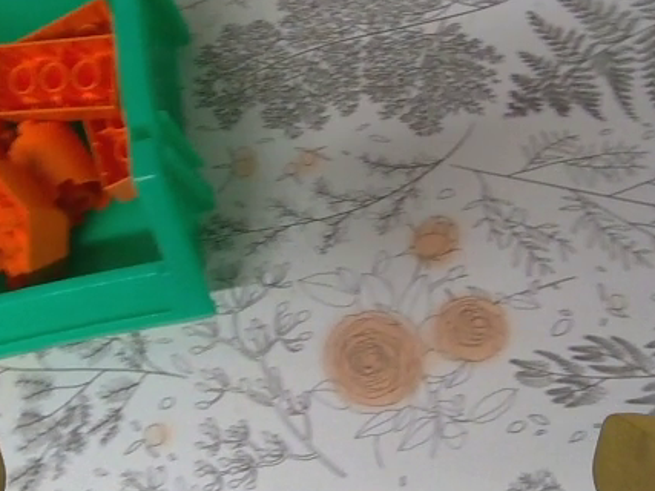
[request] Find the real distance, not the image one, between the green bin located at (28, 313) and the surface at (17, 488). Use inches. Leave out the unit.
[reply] 3.3
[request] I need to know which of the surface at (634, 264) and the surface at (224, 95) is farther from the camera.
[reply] surface at (224, 95)
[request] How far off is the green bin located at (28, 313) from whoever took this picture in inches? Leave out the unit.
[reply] 9.0
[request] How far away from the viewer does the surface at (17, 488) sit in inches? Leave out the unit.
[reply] 10.0
